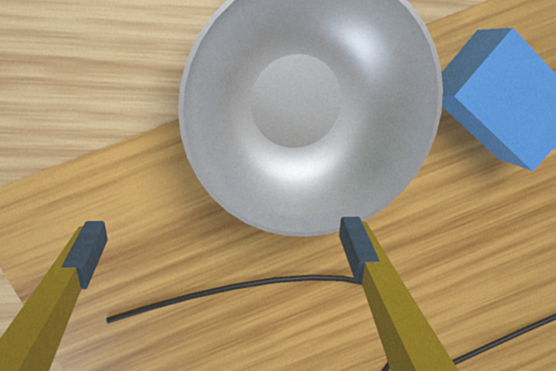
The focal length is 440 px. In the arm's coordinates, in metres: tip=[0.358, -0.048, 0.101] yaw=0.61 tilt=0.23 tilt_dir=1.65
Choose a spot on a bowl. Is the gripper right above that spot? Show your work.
Bowl: pixel (310, 102)
Where the gripper would land: (205, 145)
Offset right in the picture ~ 0.078 m
Offset up in the picture ~ 0.023 m
Picture right, in the arm's axes = (cos(yaw), sin(yaw)) = (cos(0.61), sin(0.61)) = (0.820, 0.573)
Picture up, in the arm's axes = (-sin(yaw), cos(yaw)) = (-0.573, 0.820)
Move = offset right * picture right + offset up * picture up = 0.078 * (0.820, 0.573) + 0.023 * (-0.573, 0.820) = (0.051, 0.064) m
Goal = tip + move = (0.358, -0.048) + (0.051, 0.064) = (0.409, 0.016) m
Length of the move = sqrt(0.051**2 + 0.064**2) = 0.082 m
Lined up (within 0.02 m)? 0.082 >= 0.02, so no
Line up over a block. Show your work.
Block: pixel (509, 98)
Where the gripper would land: (205, 145)
Offset right in the picture ~ 0.211 m
Offset up in the picture ~ 0.027 m
Picture right, in the arm's axes = (cos(yaw), sin(yaw)) = (cos(0.61), sin(0.61)) = (0.820, 0.573)
Picture up, in the arm's axes = (-sin(yaw), cos(yaw)) = (-0.573, 0.820)
Move = offset right * picture right + offset up * picture up = 0.211 * (0.820, 0.573) + 0.027 * (-0.573, 0.820) = (0.158, 0.143) m
Goal = tip + move = (0.358, -0.048) + (0.158, 0.143) = (0.516, 0.095) m
Length of the move = sqrt(0.158**2 + 0.143**2) = 0.213 m
Lined up already (within 0.02 m)? 0.213 >= 0.02, so no
